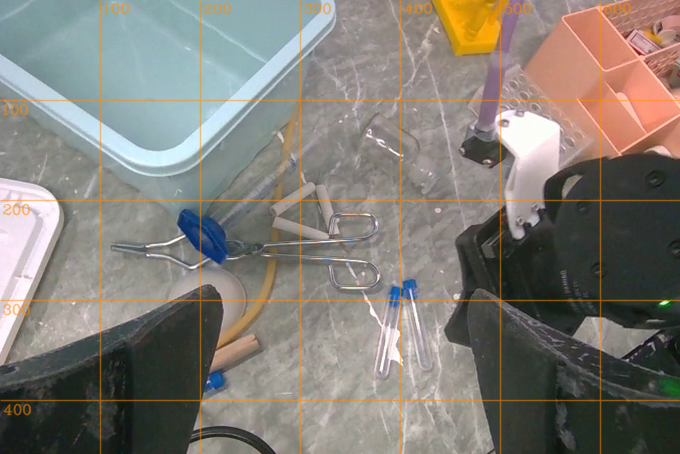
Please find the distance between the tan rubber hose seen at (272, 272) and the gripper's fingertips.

26.0 cm

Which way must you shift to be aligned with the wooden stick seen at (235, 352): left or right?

left

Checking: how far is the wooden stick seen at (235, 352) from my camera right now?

35.9 cm

